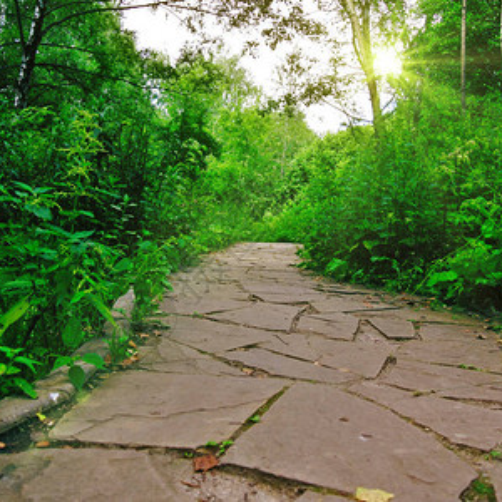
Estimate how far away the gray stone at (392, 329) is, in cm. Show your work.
Opposite edges: (369, 322), (414, 326)
Real size ≈ 33.4 cm
Size in pixels = √((414 − 369)² + (326 − 322)²) = 45 px
Focal length ≈ 440 px
Depth = focal length × real size ÷ size in pixels = 440 × 33.4 ÷ 45 = 326.6 cm
